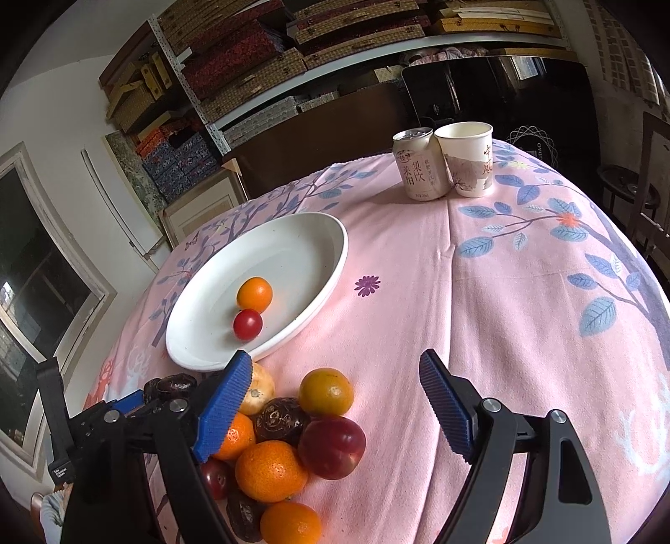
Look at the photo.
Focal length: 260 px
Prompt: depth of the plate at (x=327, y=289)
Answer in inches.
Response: About 8.4 inches

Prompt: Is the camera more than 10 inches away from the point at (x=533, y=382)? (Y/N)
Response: N

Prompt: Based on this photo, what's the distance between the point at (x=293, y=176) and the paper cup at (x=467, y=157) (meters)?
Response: About 1.020 meters

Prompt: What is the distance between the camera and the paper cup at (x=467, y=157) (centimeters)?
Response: About 23.5 centimeters

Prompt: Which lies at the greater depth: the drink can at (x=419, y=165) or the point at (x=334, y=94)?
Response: The point at (x=334, y=94)

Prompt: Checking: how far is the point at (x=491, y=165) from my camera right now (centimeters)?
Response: About 24.3 centimeters

